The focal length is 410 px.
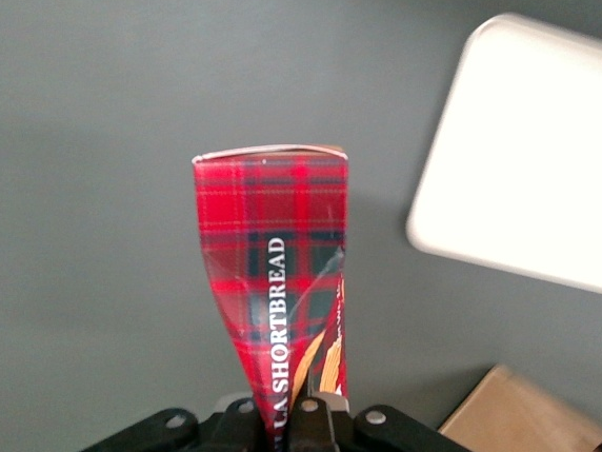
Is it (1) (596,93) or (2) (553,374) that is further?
(2) (553,374)

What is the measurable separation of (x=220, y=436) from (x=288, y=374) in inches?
0.95

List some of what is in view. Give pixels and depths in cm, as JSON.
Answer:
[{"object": "box", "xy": [275, 286], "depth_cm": 11.9}]

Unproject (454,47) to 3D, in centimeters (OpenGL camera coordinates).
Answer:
(16.8, 19.5, -44.5)

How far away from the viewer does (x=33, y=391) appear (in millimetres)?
564

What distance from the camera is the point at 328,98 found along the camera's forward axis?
0.459m

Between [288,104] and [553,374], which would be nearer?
[288,104]

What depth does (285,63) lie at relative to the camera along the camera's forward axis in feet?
1.472

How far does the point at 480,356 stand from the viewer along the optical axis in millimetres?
559

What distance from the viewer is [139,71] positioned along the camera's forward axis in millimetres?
449

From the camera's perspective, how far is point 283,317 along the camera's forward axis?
118 mm

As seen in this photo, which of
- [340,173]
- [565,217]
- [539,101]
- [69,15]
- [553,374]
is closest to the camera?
[340,173]

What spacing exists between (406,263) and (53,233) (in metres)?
0.436

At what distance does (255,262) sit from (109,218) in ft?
1.426

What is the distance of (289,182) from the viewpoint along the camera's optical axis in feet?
0.388

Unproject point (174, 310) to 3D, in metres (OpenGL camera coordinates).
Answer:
(-0.164, -0.110, -0.531)

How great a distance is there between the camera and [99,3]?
43.0 centimetres

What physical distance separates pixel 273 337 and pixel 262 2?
1.353 ft
